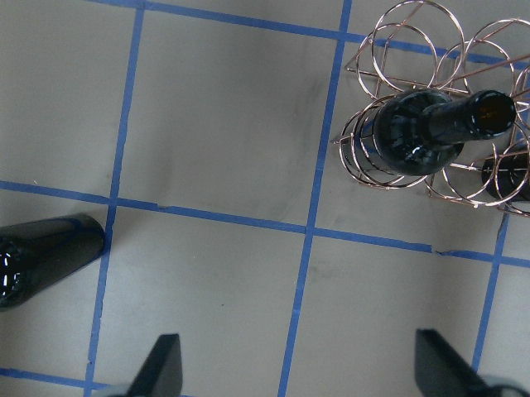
In the photo, the bottle near (422,128) is found to the right of the gripper.
The camera is separated from the bottle near (422,128) by 28.3 cm.
In the wrist view, the vertical jog that puts the tool tip in line with the bottle near (422,128) is 9.9 cm up.
